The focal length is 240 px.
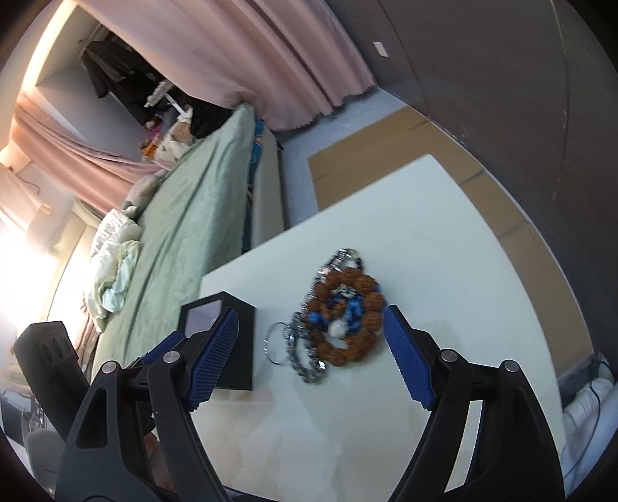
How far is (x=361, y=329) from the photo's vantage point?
0.203 m

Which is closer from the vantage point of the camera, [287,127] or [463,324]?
[463,324]

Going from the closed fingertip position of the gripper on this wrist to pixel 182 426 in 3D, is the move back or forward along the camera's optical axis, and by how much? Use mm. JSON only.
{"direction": "back", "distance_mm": 87}

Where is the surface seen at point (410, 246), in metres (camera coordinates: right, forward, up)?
(0.105, 0.233, 0.001)

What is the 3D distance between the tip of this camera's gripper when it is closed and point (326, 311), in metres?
0.099

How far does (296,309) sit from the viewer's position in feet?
0.905

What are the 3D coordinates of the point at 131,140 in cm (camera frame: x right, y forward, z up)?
(-177.5, 169.9, 106.4)

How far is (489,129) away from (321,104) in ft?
3.736

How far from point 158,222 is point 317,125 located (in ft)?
3.983

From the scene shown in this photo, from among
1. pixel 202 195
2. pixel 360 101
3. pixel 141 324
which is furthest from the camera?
pixel 360 101

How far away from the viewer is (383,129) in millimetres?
1090

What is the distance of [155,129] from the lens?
192.4cm

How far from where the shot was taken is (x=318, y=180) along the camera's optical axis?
1165 mm

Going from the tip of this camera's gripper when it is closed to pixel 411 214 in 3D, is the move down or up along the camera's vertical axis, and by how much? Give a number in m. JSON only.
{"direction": "up", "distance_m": 0.073}

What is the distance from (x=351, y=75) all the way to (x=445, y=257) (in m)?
1.512

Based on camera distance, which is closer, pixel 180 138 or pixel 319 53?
pixel 319 53

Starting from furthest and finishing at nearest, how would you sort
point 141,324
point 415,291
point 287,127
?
point 287,127 → point 141,324 → point 415,291

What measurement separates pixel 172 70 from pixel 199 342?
1583 mm

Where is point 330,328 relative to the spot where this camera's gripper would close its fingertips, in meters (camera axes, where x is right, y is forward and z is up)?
(0.018, 0.085, -0.039)

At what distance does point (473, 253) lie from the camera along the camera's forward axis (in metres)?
0.187

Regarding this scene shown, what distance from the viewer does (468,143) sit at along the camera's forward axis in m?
0.697

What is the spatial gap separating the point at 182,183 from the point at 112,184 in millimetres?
1288

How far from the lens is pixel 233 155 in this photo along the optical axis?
0.833 meters

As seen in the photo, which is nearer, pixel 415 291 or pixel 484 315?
pixel 484 315

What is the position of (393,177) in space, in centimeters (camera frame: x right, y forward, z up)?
(11.1, 29.1, 9.2)

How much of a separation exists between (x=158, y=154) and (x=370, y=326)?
79.81 inches

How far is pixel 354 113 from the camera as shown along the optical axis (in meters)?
1.350
